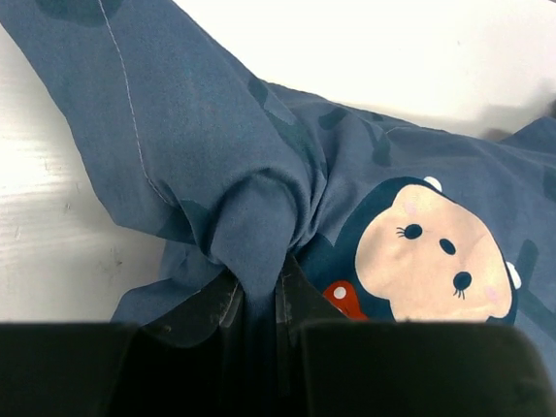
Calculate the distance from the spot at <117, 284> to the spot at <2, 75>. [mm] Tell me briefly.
The spot at <2, 75> lies at a distance from the spot at <117, 284> of about 135 mm.

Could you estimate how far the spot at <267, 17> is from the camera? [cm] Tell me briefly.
Seen from the camera, the spot at <267, 17> lies at a depth of 29.8 cm.

